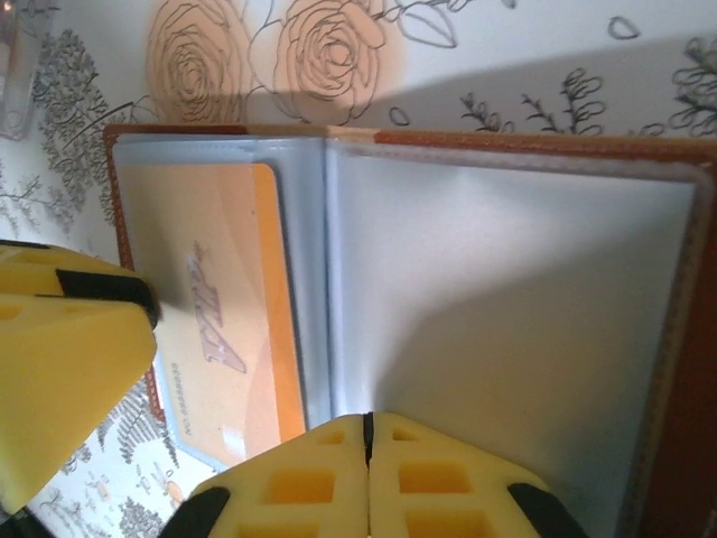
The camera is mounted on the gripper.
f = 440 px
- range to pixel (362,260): 82 mm.
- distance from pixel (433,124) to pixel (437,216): 21 mm.
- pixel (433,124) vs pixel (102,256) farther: Pixel (102,256).
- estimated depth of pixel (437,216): 70 mm.
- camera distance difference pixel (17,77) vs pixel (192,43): 47 mm.
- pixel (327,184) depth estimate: 83 mm.
